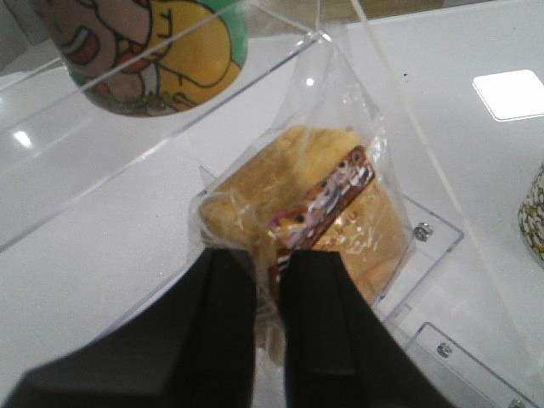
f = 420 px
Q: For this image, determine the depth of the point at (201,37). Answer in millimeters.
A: About 129 millimeters from the camera.
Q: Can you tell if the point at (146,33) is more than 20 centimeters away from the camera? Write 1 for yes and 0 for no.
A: 0
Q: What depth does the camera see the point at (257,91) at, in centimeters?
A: 45.3 centimeters, roughly.
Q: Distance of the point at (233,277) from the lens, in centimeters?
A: I'd estimate 10.0 centimeters.
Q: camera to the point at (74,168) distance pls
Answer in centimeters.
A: Estimated at 40.4 centimeters.
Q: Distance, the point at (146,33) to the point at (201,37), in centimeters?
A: Roughly 1.7 centimeters in a straight line.
